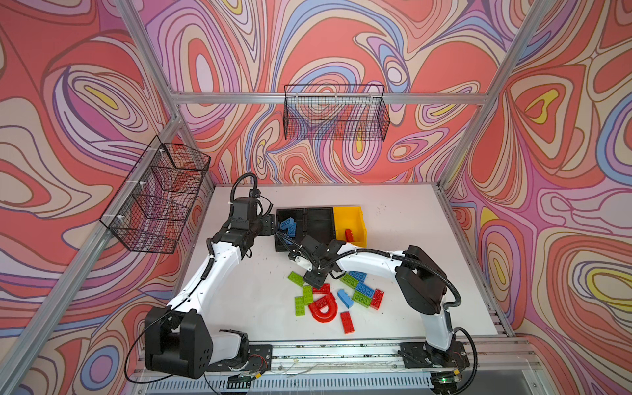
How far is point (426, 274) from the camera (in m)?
0.54
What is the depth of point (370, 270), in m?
0.58
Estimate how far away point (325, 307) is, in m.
0.84
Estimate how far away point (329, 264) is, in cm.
63.6
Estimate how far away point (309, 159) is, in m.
1.18
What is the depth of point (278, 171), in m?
1.23
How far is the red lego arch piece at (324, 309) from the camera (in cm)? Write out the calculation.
Edges: (313, 316), (336, 302)
Real size ≈ 9.3 cm
Apparent size = sqrt((336 - 313)^2 + (316 - 302)^2) = 27 px
Focal length ≈ 240 px
Distance = focal length * real size / apparent size = 240 * 9.3 / 27 = 82.7 cm
